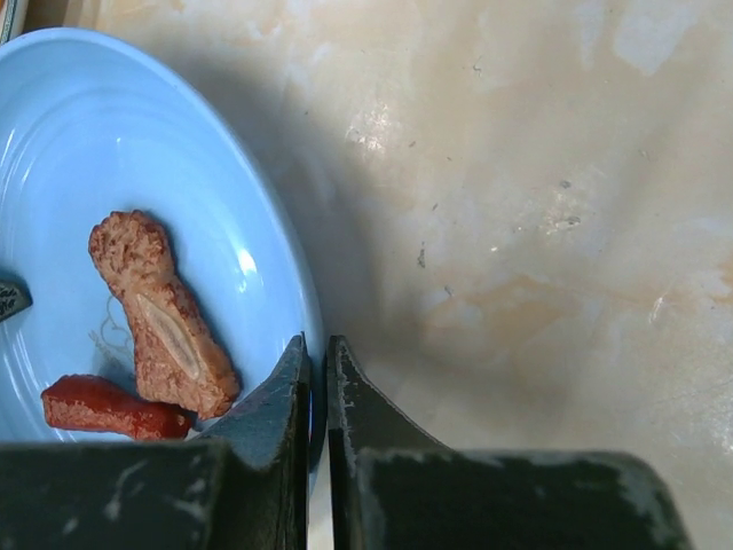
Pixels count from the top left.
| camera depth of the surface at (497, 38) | 5in |
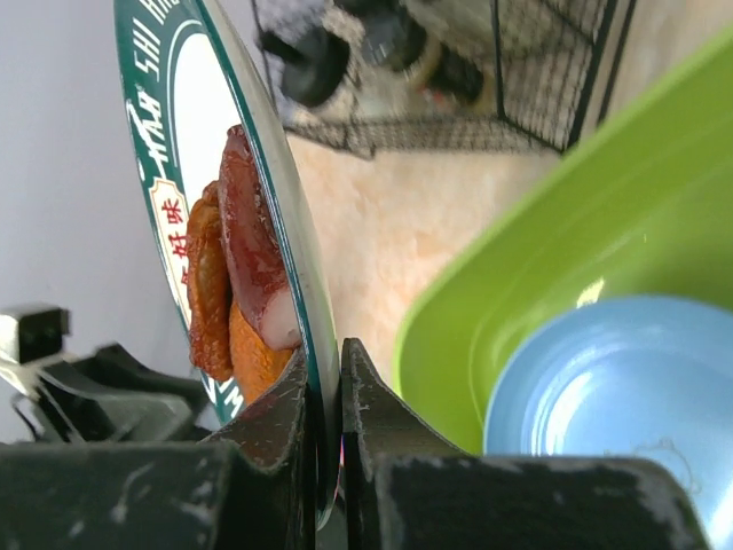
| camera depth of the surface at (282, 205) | 4in |
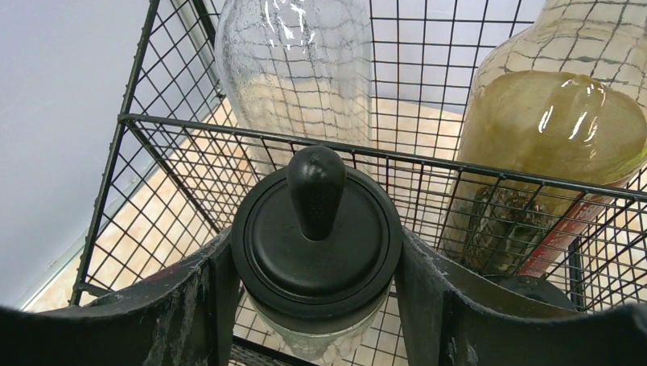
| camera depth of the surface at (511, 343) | 2in |
